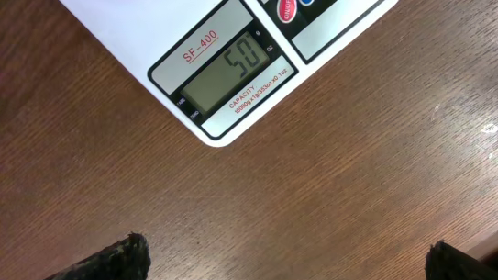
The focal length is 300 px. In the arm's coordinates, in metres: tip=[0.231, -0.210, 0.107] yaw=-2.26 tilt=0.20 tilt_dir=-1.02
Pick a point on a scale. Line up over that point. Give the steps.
Scale: at (220, 45)
Where the gripper would land: (281, 154)
Error right in the image ~ -0.034 m
Error up in the image ~ 0.070 m
Image right, in the arm's axes = (cos(yaw), sin(yaw)) = (cos(-2.26), sin(-2.26)) = (-0.636, -0.772)
Image up, in the arm's axes = (-sin(yaw), cos(yaw)) = (0.772, -0.636)
Move = error right * image right + error up * image up = -0.034 * (-0.636, -0.772) + 0.070 * (0.772, -0.636) = (0.076, -0.018) m
Target = tip + move = (0.231, -0.210) + (0.076, -0.018) = (0.307, -0.228) m
Distance to move = sqrt(0.076**2 + (-0.018)**2) = 0.078 m
Lined up to begin with (within 0.02 m)? 0.078 >= 0.02, so no
